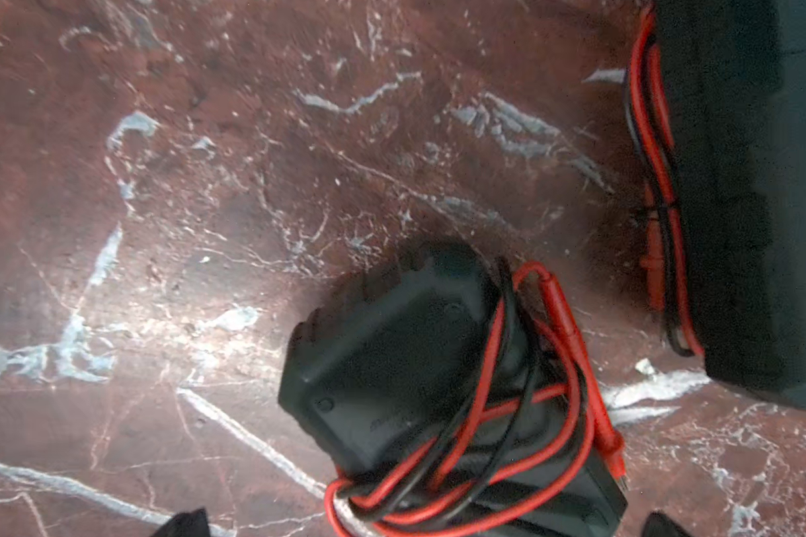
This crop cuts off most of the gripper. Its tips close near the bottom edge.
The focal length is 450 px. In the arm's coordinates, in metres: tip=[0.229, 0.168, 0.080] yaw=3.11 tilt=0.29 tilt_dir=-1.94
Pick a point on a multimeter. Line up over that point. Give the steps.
Multimeter: pixel (412, 385)
Spot straight below the gripper: (411, 468)
Error right in the image ≈ 0.001 m
Error up in the image ≈ 0.020 m
Image right, in the arm's axes = (cos(yaw), sin(yaw)) = (cos(3.11), sin(3.11)) = (-1.000, 0.032)
Image up, in the arm's axes = (-sin(yaw), cos(yaw)) = (-0.032, -1.000)
Move = error right · image right + error up · image up = 0.001 · (-1.000, 0.032) + 0.020 · (-0.032, -1.000) = (-0.002, -0.020) m
Goal = tip + move = (0.229, 0.168) + (-0.002, -0.020) = (0.227, 0.148) m
Length of the move = √((-0.002)² + (-0.020)²) = 0.02010 m
Lined up before moving (within 0.02 m)? 0.02010 ≥ 0.02, so no
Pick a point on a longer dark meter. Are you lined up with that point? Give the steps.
Longer dark meter: pixel (789, 165)
Spot straight below the gripper: (411, 468)
Error right in the image ≈ 0.089 m
Error up in the image ≈ 0.074 m
Image right, in the arm's axes = (cos(yaw), sin(yaw)) = (cos(3.11), sin(3.11)) = (-1.000, 0.032)
Image up, in the arm's axes = (-sin(yaw), cos(yaw)) = (-0.032, -1.000)
Move = error right · image right + error up · image up = 0.089 · (-1.000, 0.032) + 0.074 · (-0.032, -1.000) = (-0.091, -0.071) m
Goal = tip + move = (0.229, 0.168) + (-0.091, -0.071) = (0.138, 0.097) m
Length of the move = √((-0.091)² + (-0.071)²) = 0.115 m
Lined up (within 0.02 m)? 0.115 ≥ 0.02, so no
